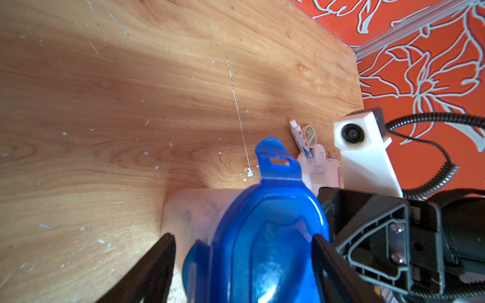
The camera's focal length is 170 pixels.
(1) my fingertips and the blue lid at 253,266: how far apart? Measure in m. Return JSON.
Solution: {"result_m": 0.016}
